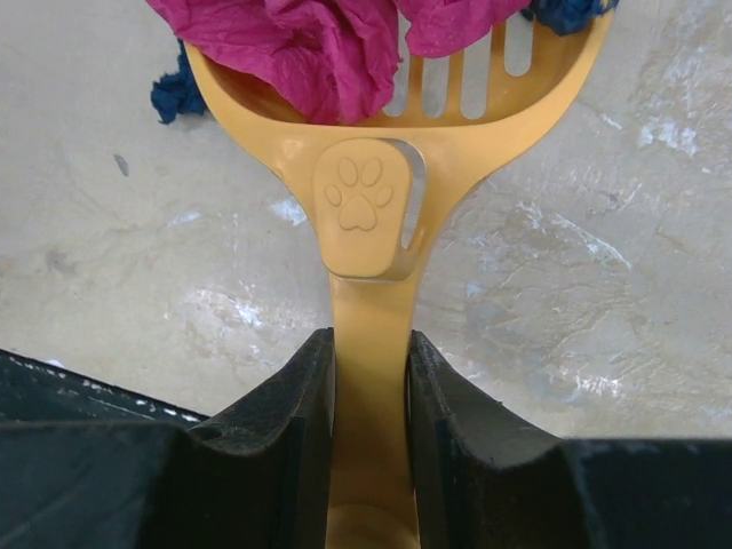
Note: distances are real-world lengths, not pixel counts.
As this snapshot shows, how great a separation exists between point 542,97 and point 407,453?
87mm

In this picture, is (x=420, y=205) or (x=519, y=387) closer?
(x=420, y=205)

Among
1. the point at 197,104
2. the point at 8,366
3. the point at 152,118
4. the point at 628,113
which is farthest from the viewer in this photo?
the point at 8,366

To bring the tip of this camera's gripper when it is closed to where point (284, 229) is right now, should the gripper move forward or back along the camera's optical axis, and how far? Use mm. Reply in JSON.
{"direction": "forward", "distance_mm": 143}

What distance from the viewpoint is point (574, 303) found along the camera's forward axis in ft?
0.878

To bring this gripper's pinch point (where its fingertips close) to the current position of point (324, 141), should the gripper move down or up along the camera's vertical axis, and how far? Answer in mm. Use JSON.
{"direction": "up", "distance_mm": 58}

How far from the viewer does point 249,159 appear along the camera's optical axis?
29.0 cm

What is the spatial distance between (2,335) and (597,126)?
1.285 feet

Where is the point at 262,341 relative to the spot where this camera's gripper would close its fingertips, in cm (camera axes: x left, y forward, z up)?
(6.4, 15.5, -1.2)

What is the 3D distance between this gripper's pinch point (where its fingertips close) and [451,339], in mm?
143

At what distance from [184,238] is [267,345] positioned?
0.082 meters

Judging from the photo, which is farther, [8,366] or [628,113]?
[8,366]

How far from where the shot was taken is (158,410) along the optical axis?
0.319 metres

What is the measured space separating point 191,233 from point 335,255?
0.223m

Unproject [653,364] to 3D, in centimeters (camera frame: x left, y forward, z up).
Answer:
(-15.6, 26.4, -4.9)

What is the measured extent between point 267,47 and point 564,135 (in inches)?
7.55

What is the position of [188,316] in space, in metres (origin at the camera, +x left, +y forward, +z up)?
(0.110, 0.309, -0.026)

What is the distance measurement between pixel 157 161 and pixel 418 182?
0.780ft

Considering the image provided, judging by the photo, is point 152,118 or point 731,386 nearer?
point 731,386

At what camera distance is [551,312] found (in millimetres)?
270

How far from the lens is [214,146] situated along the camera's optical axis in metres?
0.292

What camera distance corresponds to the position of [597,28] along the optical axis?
0.104 m

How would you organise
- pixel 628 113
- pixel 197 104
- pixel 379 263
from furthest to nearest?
pixel 197 104 → pixel 628 113 → pixel 379 263

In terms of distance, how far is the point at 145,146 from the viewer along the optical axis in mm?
300

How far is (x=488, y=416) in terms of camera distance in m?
0.095

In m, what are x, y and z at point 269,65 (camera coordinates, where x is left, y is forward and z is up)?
(0.022, 0.115, 0.048)

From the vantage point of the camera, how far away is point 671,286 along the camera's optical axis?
0.845ft
